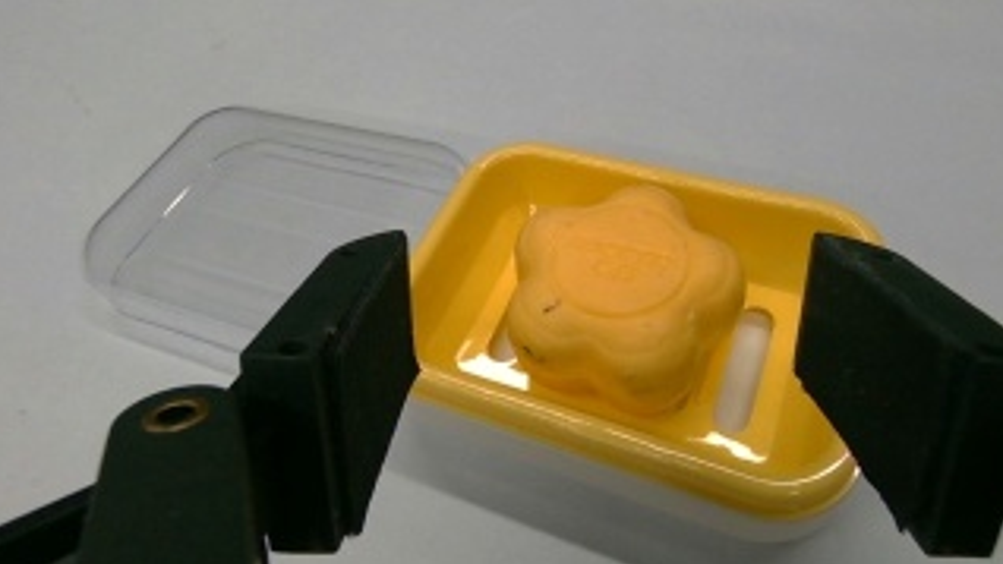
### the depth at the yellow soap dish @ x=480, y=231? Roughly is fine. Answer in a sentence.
The yellow soap dish @ x=480, y=231 sits 9 inches from the camera.

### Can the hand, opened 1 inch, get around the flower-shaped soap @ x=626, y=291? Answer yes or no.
No.

